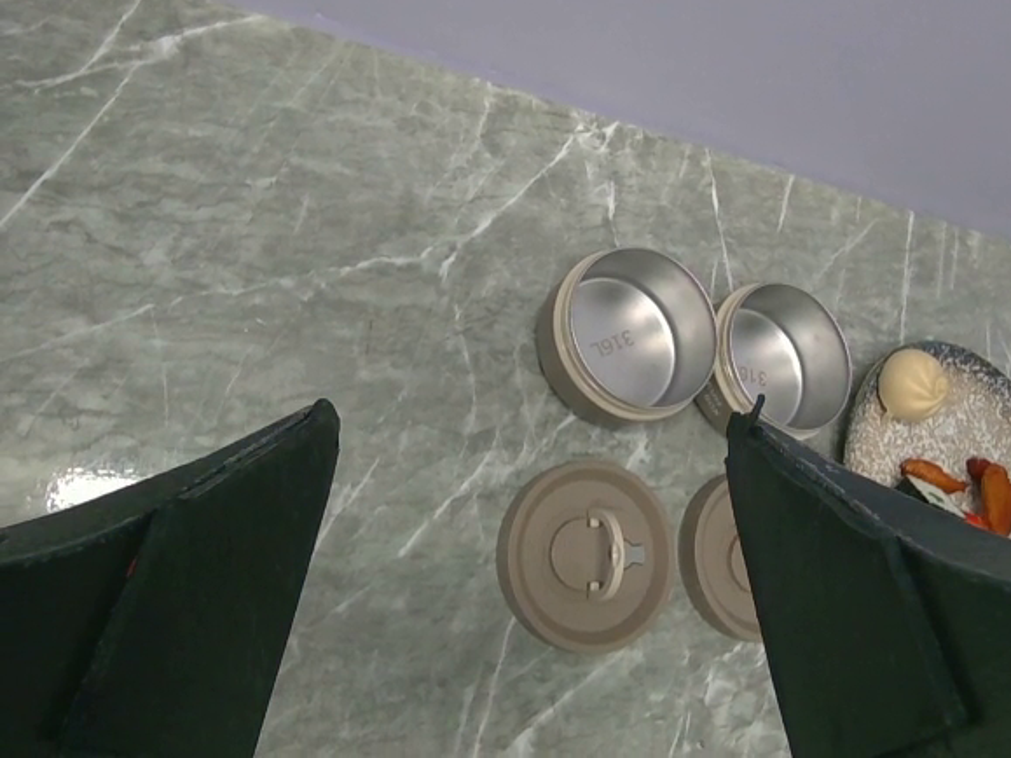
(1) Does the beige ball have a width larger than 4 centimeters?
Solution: Yes
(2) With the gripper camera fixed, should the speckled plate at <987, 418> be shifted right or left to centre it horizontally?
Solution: left
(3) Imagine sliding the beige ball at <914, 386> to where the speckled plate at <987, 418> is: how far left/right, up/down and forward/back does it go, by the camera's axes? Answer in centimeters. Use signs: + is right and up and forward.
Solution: (10.8, -3.4, 7.8)
